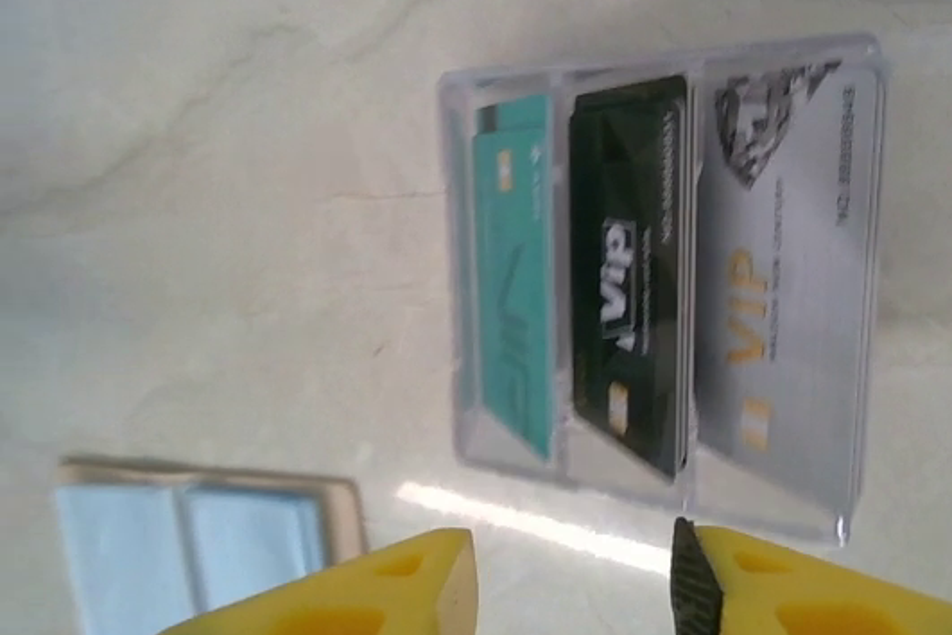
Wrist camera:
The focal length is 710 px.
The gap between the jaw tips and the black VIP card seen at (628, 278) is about 8 cm.
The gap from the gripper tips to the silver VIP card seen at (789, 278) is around 8 cm.
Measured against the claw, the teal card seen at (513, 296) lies left.
